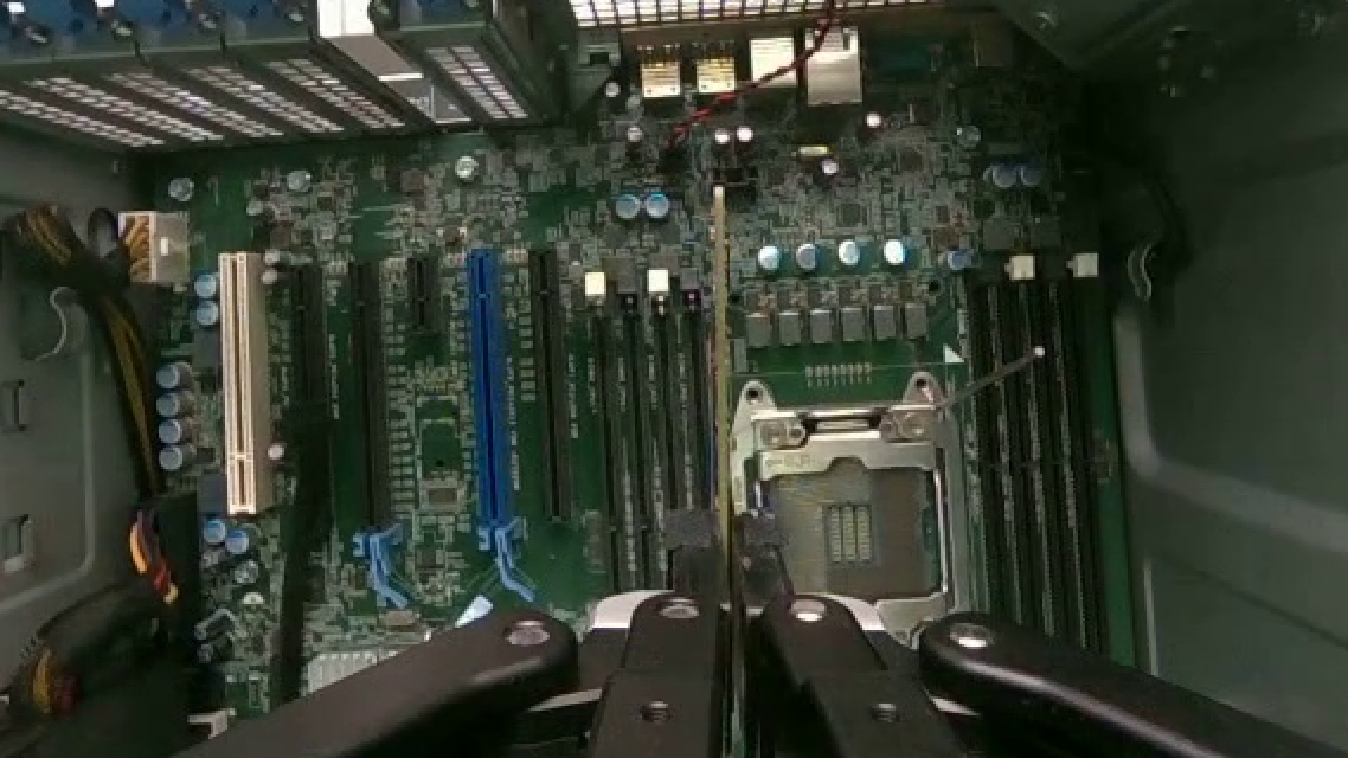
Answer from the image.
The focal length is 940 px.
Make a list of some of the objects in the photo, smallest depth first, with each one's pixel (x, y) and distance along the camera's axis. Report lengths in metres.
black yellow cable bundle: [112, 624], 0.256 m
silver CPU socket: [868, 503], 0.310 m
green circuit board: [858, 233], 0.318 m

